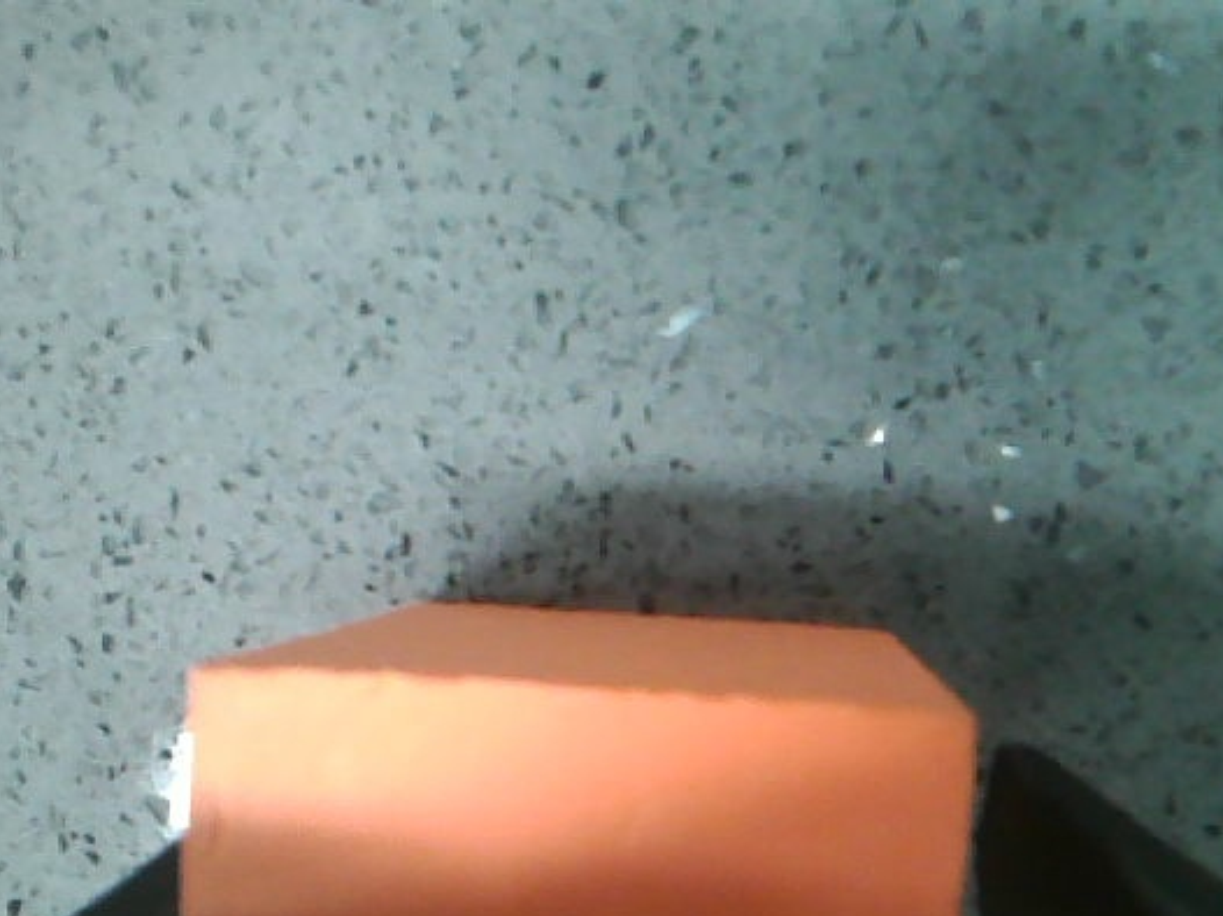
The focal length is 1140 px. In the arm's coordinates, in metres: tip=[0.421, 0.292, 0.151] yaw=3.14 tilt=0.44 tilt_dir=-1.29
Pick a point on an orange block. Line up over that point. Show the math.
Orange block: pixel (570, 863)
Where the gripper would land: (672, 845)
Offset right in the image: about -0.004 m
Offset up in the image: about 0.006 m
Image right, in the arm's axes = (cos(yaw), sin(yaw)) = (cos(3.14), sin(3.14)) = (-1.000, 0.002)
Image up, in the arm's axes = (-sin(yaw), cos(yaw)) = (-0.002, -1.000)
Move = offset right * image right + offset up * image up = -0.004 * (-1.000, 0.002) + 0.006 * (-0.002, -1.000) = (0.004, -0.006) m
Target = tip + move = (0.421, 0.292) + (0.004, -0.006) = (0.425, 0.286) m
Length of the move = sqrt(0.004^2 + (-0.006)^2) = 0.007 m
Lined up to begin with (within 0.02 m)? 0.007 < 0.02, so yes
